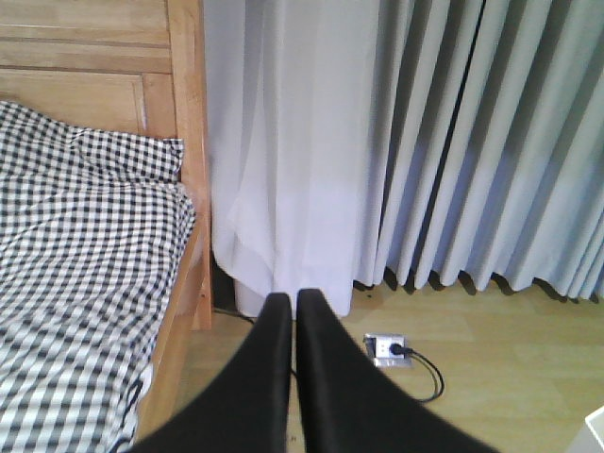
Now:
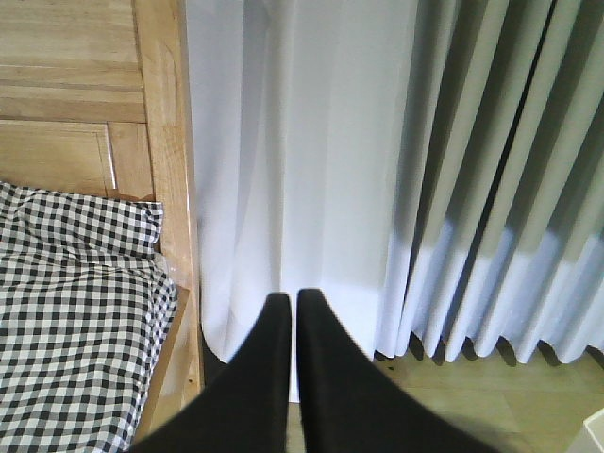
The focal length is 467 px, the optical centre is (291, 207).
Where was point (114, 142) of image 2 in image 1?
[146, 89]
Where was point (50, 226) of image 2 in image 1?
[98, 154]
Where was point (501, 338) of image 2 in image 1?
[462, 272]
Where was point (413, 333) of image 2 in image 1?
[388, 267]
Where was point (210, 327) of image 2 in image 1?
[220, 249]
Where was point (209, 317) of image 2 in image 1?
[219, 240]
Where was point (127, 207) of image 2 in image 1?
[156, 142]
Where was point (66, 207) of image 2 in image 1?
[109, 140]
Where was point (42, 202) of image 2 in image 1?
[91, 136]
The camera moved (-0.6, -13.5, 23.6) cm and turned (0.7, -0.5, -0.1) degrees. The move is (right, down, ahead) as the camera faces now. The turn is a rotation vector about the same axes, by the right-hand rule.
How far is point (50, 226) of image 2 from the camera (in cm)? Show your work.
Same point in image 1: (98, 154)
Lens distortion: small
Without the rotation = (98, 154) rotated by (-0.7, 0.5, 0.1) degrees = (103, 160)
Parallax in y = 160 - 226 = -66 px
Pixels from centre = 160 - 207 = -47 px
Depth = (focal length · move down - pixels from centre · move ahead) / parallax = (467 · (-13.5) - (-47) · 23.6) / (-66) = (-6304.5 - (-1109.2)) / (-66) = -5195.3 / (-66) = 78.7 cm
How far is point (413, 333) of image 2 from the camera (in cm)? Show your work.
Same point in image 1: (388, 267)
Lens distortion: small
Without the rotation = (388, 267) rotated by (-0.7, 0.5, 0.1) degrees = (392, 273)
Parallax in y = 273 - 333 = -60 px
Pixels from centre = 273 - 207 = 66 px
Depth = (focal length · move down - pixels from centre · move ahead) / parallax = (467 · (-13.5) - 66 · 23.6) / (-60) = (-6304.5 - 1557.6) / (-60) = -7862.1 / (-60) = 131.0 cm
